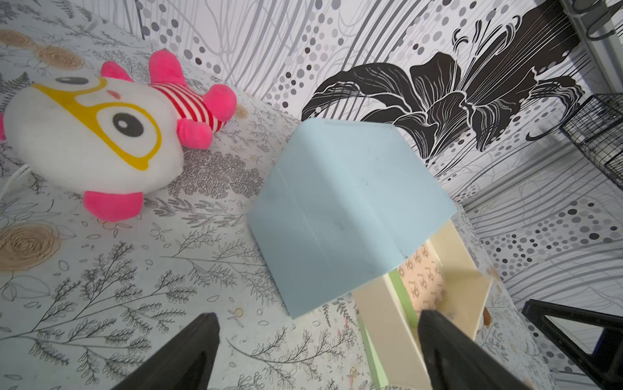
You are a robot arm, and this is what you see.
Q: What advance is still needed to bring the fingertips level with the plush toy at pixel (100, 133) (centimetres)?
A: Close to 11.8 cm.
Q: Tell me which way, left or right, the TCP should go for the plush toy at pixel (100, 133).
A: Hmm, left.
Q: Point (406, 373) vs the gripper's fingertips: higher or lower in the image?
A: In the image, point (406, 373) appears lower than the gripper's fingertips.
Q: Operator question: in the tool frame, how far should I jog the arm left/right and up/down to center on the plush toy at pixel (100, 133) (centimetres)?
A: Move the gripper 17.5 cm to the left and 5.0 cm up.
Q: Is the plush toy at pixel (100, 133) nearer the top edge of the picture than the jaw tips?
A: Yes.
